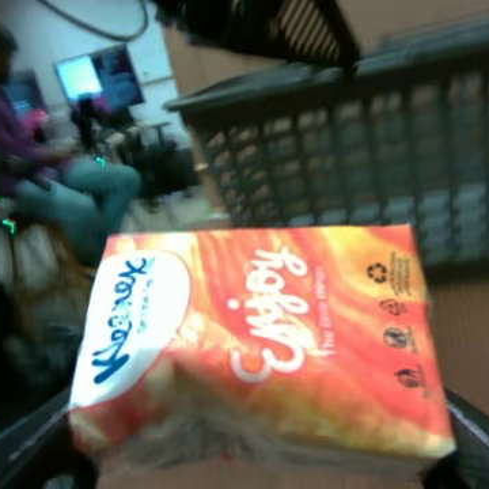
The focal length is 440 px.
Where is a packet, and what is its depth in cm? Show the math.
Position in the image: (256, 360)
Endpoints: (79, 357), (434, 350)
Size in pixels = √((434 − 79)² + (357 − 350)²) = 355 px
Physical size ≈ 6.7 cm
Distance = focal length × physical size ÷ size in pixels = 440 × 6.7 ÷ 355 = 8.3 cm
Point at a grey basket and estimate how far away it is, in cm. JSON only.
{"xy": [413, 141], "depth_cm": 44.0}
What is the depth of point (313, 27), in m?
0.24
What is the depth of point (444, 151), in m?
0.44
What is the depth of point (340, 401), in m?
0.08
